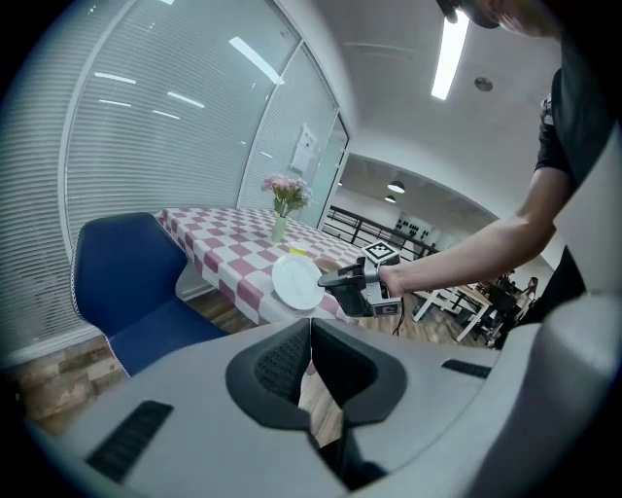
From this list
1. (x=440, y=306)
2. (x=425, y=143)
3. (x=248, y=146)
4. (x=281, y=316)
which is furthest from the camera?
(x=440, y=306)

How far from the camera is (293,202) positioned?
26.80 inches

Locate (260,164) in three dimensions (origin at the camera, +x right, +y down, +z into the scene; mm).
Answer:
(-451, -704, 1130)

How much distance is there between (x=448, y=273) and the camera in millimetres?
218

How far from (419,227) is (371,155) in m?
2.33

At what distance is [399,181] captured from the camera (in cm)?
351.9

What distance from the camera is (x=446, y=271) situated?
0.723 ft

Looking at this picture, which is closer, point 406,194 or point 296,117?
point 296,117

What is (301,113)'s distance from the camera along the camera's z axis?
1203mm

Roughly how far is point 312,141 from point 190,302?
6.927 ft

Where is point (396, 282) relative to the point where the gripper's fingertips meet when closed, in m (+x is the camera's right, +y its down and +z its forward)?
(0.152, 0.017, 0.147)

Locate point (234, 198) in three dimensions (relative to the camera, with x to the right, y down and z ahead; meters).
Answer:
(-0.629, -0.380, 1.062)

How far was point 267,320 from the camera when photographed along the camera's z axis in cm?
35.2

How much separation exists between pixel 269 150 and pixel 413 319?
282.2 centimetres

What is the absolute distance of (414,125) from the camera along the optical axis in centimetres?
203.0

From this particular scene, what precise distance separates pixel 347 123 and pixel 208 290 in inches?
121.50

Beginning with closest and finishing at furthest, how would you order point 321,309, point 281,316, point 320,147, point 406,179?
point 281,316, point 321,309, point 320,147, point 406,179

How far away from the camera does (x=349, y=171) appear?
13.367 ft

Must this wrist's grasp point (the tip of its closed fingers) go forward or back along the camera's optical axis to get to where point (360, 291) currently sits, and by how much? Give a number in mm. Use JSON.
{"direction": "forward", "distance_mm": 181}

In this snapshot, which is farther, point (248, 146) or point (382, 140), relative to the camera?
point (382, 140)

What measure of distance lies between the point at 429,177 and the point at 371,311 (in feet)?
10.13

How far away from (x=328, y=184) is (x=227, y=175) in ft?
6.68

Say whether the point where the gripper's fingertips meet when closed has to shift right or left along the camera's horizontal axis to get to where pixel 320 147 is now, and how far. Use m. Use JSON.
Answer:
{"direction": "right", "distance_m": 0.088}

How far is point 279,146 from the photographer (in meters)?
1.20

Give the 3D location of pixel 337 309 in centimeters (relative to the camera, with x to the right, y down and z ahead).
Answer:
(7.2, 18.6, 40.4)

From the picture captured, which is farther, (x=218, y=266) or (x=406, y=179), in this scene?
(x=406, y=179)

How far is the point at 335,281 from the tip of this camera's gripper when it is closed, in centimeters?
21.2
